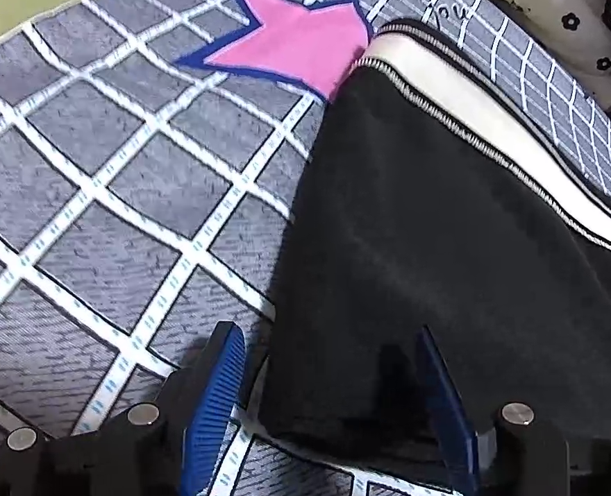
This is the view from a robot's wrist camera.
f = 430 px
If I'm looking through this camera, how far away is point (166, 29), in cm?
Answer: 18.8
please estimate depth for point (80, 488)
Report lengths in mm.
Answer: 65
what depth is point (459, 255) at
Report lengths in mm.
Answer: 183
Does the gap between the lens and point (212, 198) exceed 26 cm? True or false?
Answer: false
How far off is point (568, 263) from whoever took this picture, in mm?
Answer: 214
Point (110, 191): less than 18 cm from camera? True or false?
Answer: true
